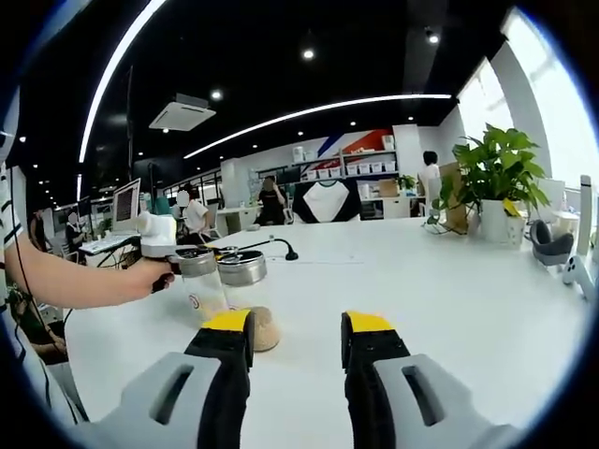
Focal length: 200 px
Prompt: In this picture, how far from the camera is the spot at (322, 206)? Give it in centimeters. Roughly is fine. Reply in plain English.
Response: The spot at (322, 206) is at a depth of 133 cm.

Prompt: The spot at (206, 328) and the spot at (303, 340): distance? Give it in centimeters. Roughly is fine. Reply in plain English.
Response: distance from the spot at (206, 328) to the spot at (303, 340) is roughly 18 cm

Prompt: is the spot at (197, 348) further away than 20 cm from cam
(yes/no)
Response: no

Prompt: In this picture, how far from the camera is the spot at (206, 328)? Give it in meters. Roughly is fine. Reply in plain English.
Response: The spot at (206, 328) sits 0.08 m from the camera.

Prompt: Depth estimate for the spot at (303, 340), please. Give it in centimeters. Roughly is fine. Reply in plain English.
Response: In this image, the depth of the spot at (303, 340) is roughly 22 cm.

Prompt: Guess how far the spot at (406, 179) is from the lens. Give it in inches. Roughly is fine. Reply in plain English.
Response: The estimated depth of the spot at (406, 179) from the camera is 108 in.

